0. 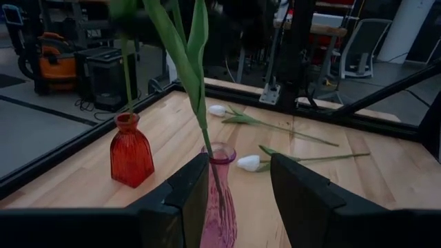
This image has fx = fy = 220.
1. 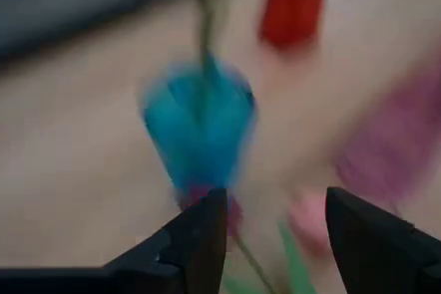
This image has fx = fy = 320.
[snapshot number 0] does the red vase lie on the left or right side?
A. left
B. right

A

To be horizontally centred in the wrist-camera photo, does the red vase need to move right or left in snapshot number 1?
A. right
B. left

B

